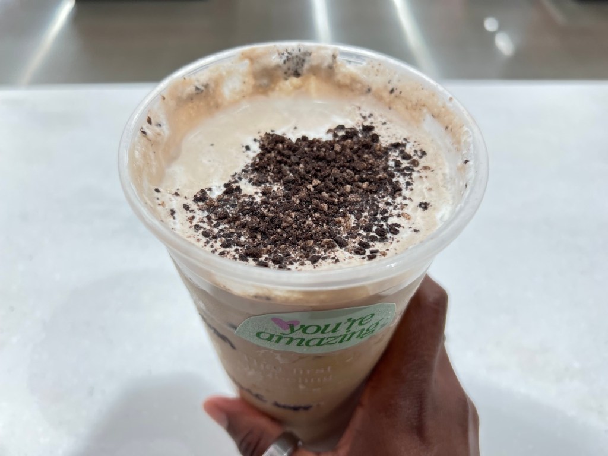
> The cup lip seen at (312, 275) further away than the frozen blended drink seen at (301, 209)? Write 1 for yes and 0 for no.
0
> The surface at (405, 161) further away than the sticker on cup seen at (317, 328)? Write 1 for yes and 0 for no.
1
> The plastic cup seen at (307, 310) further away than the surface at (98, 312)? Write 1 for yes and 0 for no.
0
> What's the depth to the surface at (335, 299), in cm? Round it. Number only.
20
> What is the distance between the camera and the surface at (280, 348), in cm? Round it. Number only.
22
